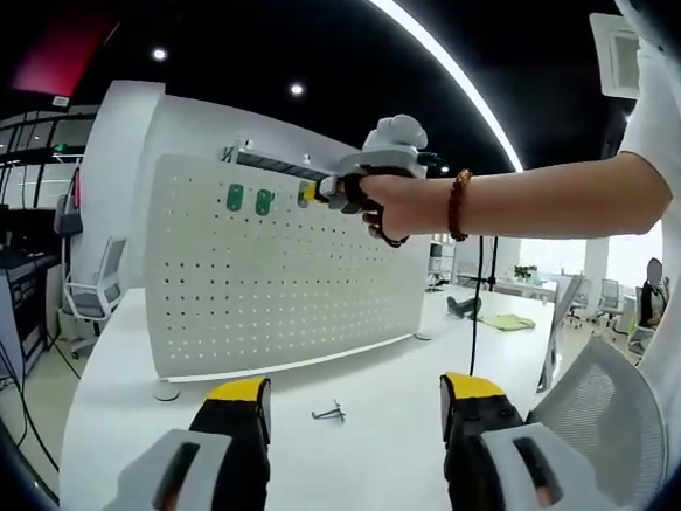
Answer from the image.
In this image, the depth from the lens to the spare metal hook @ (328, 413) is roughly 0.318 m.
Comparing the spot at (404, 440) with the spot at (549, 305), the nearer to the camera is the spot at (404, 440).
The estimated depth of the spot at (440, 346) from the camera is 0.627 m.
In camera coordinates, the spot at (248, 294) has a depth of 0.398 m.
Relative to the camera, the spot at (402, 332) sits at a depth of 0.688 m.
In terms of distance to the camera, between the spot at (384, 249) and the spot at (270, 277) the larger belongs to the spot at (384, 249).
